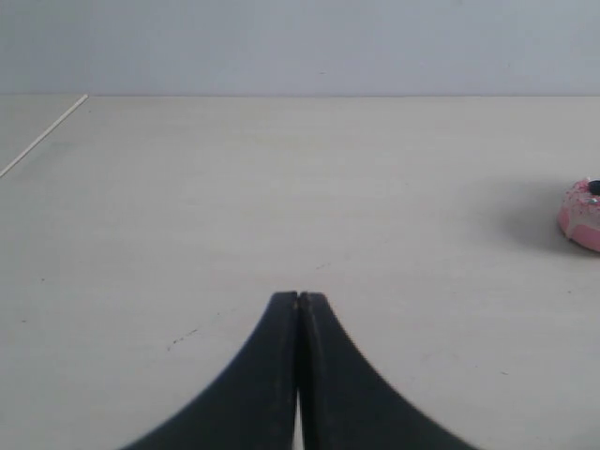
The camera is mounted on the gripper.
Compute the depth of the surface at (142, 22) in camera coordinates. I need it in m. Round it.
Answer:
0.63 m
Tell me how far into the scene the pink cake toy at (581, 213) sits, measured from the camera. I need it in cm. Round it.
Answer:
36 cm
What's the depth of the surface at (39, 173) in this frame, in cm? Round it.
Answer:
52 cm
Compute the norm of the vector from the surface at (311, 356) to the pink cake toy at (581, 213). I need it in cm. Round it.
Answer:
35 cm
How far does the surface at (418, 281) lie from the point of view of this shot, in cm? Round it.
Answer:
35 cm
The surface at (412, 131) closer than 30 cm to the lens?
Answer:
no
